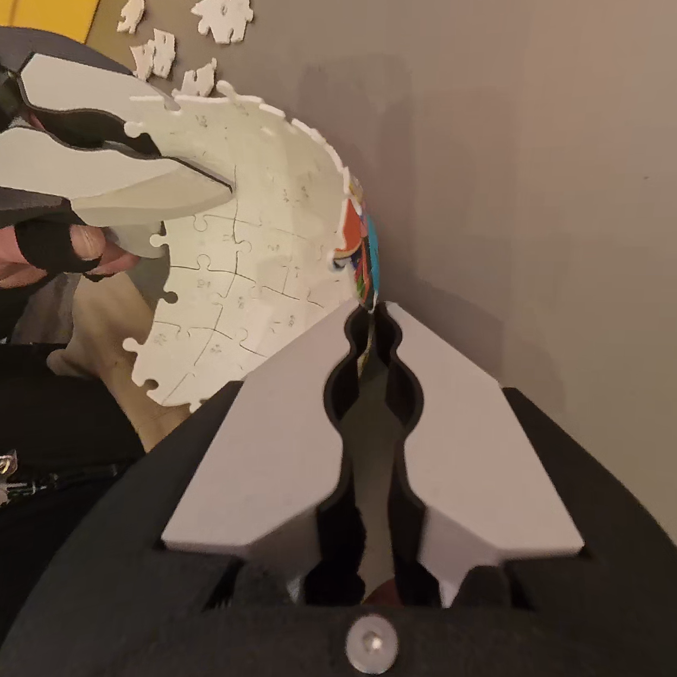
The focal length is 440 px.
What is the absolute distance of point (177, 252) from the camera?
0.200 meters

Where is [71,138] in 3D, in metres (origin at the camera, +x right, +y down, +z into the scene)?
(-0.110, -0.084, 0.194)

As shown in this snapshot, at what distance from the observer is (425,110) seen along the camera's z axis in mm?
164

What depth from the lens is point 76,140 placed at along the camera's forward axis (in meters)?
0.195

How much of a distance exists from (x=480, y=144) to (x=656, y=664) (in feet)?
0.478

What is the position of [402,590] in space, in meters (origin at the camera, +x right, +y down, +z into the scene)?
(0.024, 0.092, 0.157)

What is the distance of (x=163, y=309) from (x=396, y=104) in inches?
5.15

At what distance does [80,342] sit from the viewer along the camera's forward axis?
15.12 inches

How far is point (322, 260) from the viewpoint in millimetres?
172

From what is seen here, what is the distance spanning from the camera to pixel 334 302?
0.552 feet

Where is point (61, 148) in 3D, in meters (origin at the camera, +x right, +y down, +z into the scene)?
(-0.103, -0.072, 0.175)

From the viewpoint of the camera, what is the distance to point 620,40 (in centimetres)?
12.0

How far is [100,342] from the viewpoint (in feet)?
1.152

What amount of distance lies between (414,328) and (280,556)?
0.066 meters

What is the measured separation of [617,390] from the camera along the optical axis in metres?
0.116
